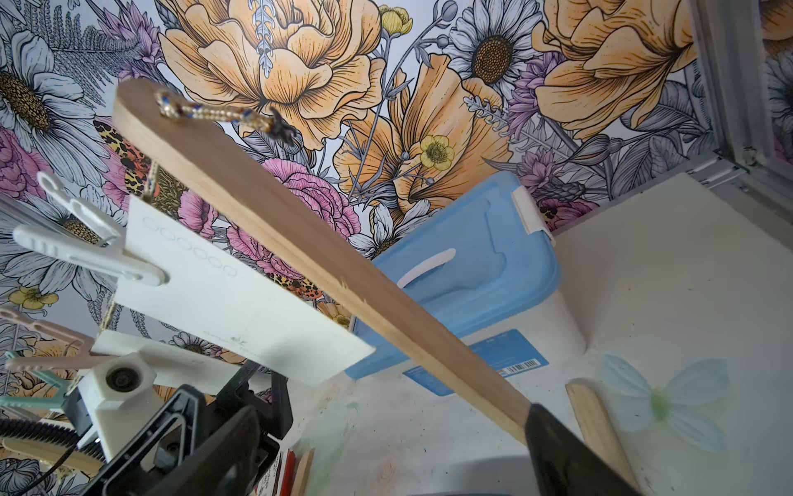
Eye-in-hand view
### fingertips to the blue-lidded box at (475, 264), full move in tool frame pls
0.106 m to the right; 0.075 m down; 0.251 m forward

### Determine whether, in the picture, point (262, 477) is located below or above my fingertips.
below

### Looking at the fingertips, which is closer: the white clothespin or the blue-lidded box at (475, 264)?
the white clothespin

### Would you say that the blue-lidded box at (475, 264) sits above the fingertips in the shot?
yes

